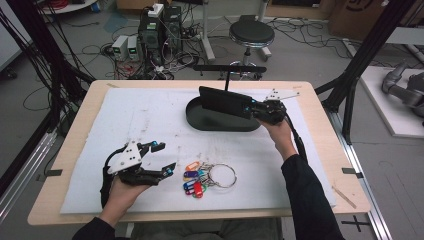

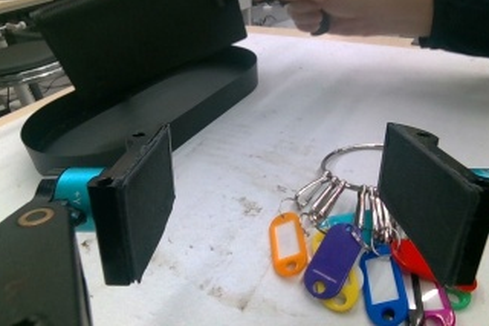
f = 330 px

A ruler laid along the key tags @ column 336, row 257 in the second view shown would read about 47 mm.
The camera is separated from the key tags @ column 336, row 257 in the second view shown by 189 mm.
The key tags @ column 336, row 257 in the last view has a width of 20 mm.
